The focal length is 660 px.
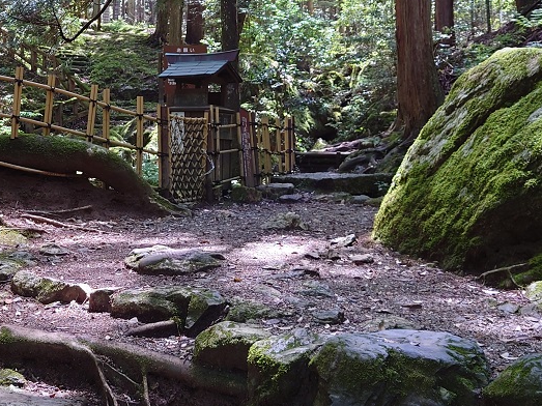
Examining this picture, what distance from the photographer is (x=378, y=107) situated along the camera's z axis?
59.6 feet

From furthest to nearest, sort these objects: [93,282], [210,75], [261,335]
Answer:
[210,75], [93,282], [261,335]

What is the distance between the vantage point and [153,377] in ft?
12.2

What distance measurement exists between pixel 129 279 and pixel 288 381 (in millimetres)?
2320

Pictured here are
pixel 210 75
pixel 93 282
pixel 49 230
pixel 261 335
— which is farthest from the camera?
pixel 210 75

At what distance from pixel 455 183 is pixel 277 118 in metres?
10.4

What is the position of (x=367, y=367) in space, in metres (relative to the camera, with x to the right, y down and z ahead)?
(0.44, 0.76, 3.18)

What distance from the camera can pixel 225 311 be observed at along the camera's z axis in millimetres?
4327

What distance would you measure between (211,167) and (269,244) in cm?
404

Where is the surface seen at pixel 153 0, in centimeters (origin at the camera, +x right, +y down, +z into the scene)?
(-558, -961, 3052)

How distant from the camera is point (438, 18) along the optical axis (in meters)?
16.7

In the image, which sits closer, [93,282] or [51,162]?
[93,282]

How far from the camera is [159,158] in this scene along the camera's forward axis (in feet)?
31.2

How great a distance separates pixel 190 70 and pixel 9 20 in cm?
421

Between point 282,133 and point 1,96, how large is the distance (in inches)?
298

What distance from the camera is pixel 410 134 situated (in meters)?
12.7

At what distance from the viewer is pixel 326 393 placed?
3.20m

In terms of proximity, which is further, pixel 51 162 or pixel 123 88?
pixel 123 88

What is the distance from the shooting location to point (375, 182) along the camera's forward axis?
39.8 feet

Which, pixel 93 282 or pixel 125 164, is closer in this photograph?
pixel 93 282

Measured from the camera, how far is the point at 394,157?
1276 cm

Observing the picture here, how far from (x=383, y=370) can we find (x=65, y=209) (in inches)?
223

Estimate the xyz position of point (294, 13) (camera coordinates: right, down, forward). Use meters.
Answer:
(0.57, -4.79, 16.65)
